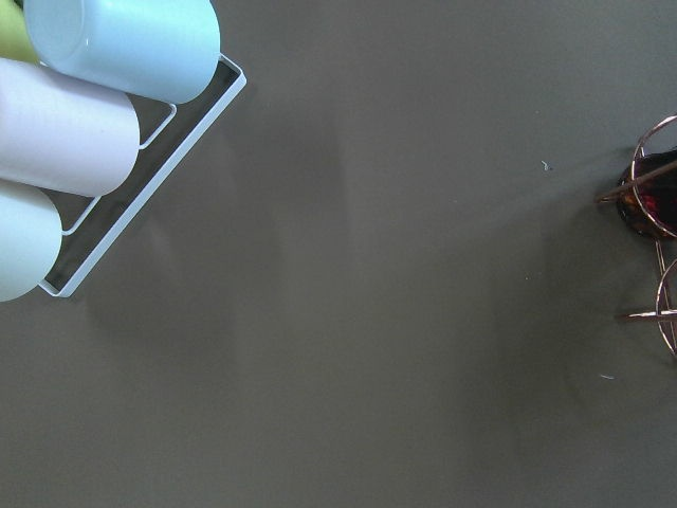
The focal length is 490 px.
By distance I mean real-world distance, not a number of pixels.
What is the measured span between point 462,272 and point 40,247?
283 mm

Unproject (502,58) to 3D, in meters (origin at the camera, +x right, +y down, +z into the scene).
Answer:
(0.132, -0.159, 0.396)

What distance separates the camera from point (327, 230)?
383mm

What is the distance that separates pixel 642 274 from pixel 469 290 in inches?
5.13

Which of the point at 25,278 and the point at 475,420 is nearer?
the point at 25,278

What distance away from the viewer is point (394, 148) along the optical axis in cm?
38.9

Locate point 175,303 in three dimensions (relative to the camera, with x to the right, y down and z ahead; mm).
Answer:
(-127, 36, 380)

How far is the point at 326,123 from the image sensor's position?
394 millimetres

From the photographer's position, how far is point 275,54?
404 millimetres

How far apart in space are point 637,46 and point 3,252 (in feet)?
1.544

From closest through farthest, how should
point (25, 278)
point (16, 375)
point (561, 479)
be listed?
1. point (25, 278)
2. point (561, 479)
3. point (16, 375)

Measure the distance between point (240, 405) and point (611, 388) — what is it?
0.897 feet

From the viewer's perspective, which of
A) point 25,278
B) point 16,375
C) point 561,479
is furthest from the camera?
point 16,375

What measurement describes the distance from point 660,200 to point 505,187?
4.12 inches

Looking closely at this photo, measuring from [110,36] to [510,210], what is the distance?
290 mm

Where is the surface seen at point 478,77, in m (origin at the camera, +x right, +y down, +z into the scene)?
(0.112, -0.144, 0.394)

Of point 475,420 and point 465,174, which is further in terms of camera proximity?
point 465,174

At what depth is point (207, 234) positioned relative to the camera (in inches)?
15.20

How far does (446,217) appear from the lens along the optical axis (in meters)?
0.380

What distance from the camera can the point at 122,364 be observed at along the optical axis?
0.375 meters

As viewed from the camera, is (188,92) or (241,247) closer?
(188,92)

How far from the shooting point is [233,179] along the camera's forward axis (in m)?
0.391

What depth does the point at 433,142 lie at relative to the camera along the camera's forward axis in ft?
1.275
